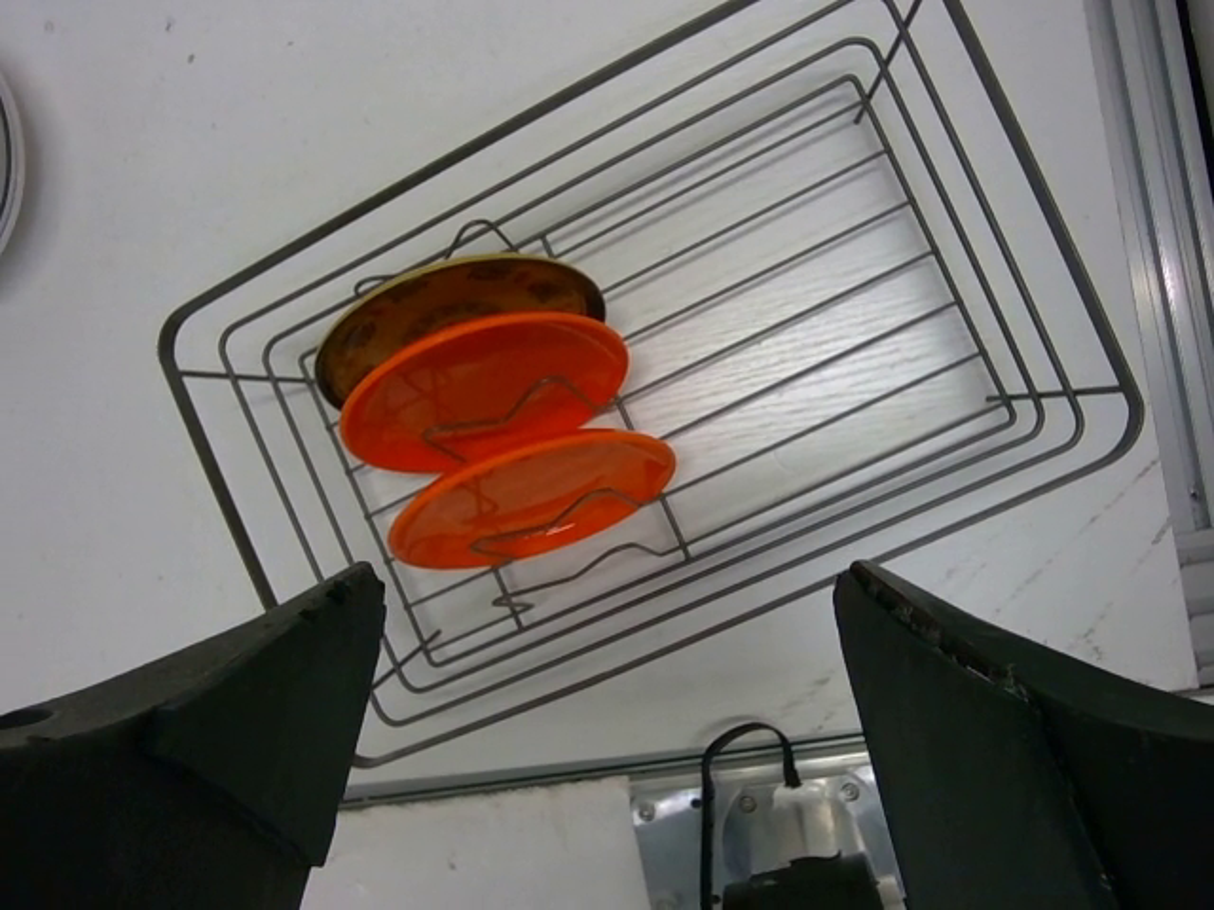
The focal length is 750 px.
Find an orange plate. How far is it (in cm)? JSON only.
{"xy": [520, 503], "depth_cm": 35.9}
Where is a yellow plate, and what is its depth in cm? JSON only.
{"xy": [452, 292], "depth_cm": 34.8}
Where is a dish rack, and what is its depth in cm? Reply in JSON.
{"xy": [879, 364], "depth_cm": 42.2}
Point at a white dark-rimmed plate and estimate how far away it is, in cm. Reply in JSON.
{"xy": [6, 213], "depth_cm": 48.9}
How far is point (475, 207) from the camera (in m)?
0.45
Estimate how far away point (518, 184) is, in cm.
44.9
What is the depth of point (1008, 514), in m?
0.41
